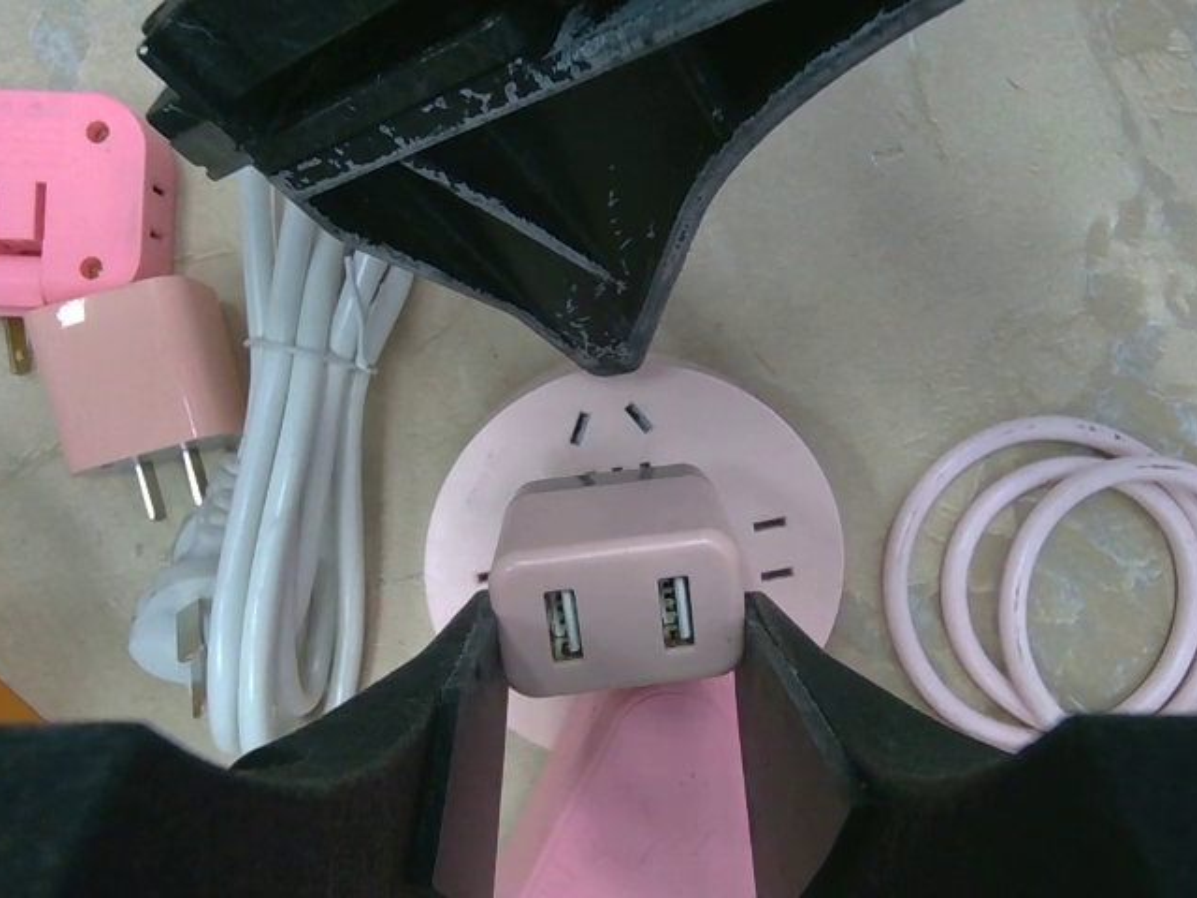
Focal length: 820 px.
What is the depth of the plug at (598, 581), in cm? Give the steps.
Physical size: about 3.9 cm
Edges: (490, 595), (738, 564)
Size in the image = sqrt((738 - 490)^2 + (595 - 564)^2) = 250 px
Distance = focal length * physical size / size in the image = 820 * 3.9 / 250 = 12.8 cm
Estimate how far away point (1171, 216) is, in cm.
24.1
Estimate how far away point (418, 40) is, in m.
0.091
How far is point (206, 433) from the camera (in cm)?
20.1
